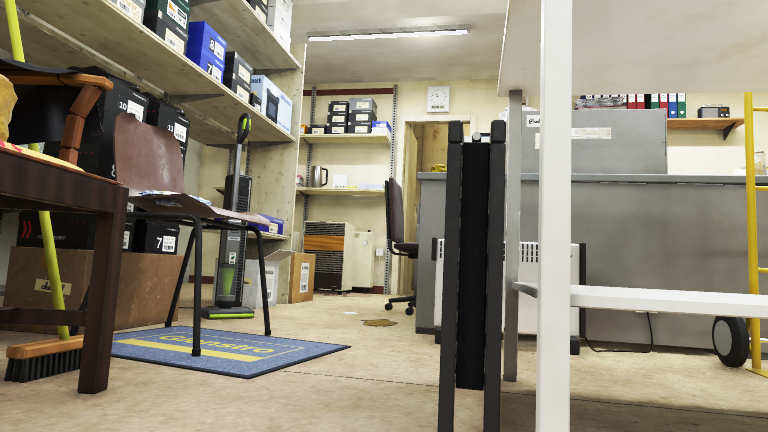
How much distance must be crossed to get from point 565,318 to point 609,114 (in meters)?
1.820

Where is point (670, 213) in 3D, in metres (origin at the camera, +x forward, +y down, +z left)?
(1.983, -0.011, -1.206)

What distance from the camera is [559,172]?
615 mm

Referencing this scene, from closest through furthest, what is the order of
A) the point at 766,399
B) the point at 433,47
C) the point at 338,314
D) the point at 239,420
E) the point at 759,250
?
the point at 239,420, the point at 766,399, the point at 759,250, the point at 338,314, the point at 433,47

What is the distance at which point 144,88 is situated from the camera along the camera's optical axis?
2.456 meters

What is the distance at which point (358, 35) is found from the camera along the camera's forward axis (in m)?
4.311

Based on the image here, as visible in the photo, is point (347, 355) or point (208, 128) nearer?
point (347, 355)

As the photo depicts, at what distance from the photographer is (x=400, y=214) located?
334.3cm

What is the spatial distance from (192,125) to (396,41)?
2219 millimetres

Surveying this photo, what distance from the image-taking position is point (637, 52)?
3.627 ft

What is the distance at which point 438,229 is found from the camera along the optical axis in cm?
215.9

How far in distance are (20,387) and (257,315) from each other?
156.4 cm

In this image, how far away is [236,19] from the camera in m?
2.848

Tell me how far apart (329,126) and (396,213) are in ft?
7.712

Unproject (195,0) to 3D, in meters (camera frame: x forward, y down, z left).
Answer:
(2.633, -1.205, 1.054)

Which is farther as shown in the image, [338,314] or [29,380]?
[338,314]

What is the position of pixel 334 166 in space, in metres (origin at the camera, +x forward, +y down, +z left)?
(5.451, -0.573, 0.573)

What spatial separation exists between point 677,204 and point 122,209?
2.042 meters

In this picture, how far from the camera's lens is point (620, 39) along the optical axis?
1.050 meters

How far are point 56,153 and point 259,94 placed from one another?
143.8 centimetres

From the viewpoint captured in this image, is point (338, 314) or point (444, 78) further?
point (444, 78)

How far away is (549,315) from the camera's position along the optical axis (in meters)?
0.597

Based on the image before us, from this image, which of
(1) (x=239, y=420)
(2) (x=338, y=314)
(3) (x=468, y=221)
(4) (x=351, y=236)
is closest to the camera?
(3) (x=468, y=221)
